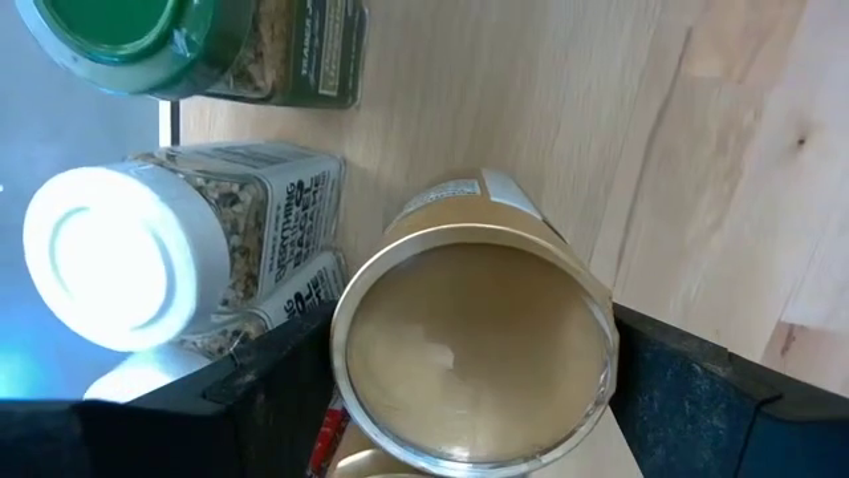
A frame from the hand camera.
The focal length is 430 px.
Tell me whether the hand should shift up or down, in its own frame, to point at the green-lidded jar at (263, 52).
It's up.

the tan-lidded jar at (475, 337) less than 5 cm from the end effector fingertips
Yep.

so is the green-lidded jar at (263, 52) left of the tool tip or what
Yep.

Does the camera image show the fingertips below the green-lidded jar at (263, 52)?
Yep.

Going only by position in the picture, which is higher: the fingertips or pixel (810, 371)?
The fingertips are higher in the picture.

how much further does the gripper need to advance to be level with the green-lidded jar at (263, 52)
Looks like 1.3 cm.

